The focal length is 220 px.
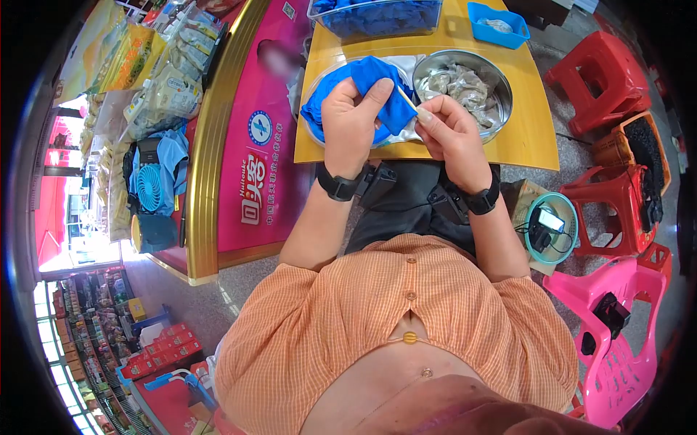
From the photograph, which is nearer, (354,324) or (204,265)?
(354,324)

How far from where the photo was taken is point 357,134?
22.8cm

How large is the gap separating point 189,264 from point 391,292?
1.131 ft

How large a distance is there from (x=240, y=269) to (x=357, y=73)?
1226 mm

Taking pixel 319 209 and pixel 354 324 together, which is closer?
pixel 354 324

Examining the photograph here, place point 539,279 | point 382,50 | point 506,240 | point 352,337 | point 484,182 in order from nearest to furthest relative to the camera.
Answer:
point 352,337
point 484,182
point 506,240
point 382,50
point 539,279

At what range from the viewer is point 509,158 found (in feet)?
1.135

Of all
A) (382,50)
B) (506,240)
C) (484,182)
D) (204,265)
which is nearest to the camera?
(484,182)

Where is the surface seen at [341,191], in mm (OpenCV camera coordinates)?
(-15, -40, 275)

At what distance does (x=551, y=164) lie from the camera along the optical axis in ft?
1.023

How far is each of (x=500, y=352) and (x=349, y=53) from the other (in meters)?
0.655

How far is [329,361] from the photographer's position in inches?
7.06

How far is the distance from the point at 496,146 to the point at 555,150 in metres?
0.152

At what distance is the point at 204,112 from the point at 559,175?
4.028 feet

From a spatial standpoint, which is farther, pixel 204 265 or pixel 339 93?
pixel 204 265

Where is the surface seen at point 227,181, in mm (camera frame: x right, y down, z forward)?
(-261, -87, 404)

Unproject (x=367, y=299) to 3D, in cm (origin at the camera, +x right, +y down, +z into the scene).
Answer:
(1.6, 8.7, 24.5)

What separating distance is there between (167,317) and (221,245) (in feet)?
6.213

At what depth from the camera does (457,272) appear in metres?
0.263

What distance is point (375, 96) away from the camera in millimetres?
214

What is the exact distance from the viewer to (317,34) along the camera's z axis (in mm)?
449

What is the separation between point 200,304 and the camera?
1.260 m

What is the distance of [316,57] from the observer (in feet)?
1.523
